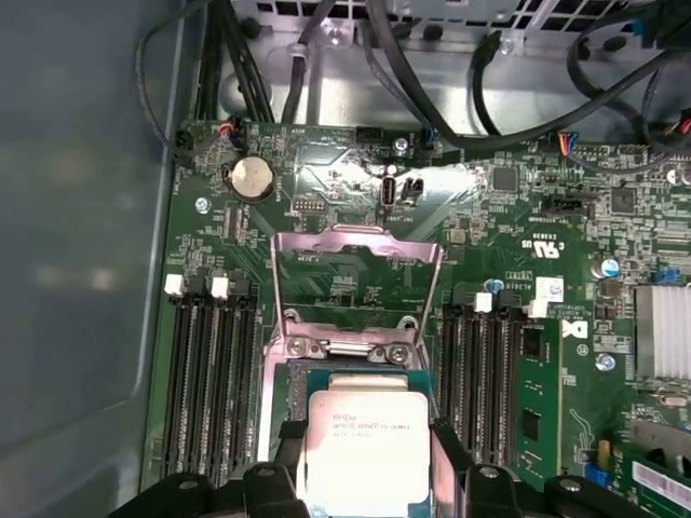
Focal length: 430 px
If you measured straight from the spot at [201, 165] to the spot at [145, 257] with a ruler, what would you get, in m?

Somewhere around 0.053 metres.

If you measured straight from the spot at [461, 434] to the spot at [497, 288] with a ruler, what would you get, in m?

Somewhere around 0.067 metres.

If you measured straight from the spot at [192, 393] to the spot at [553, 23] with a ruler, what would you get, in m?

Somewhere around 0.255 metres.

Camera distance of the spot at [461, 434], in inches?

I'd estimate 7.5 inches.

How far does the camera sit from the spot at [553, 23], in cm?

I'd say 21.8 centimetres.

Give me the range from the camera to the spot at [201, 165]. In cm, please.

I'd estimate 21.1 centimetres.

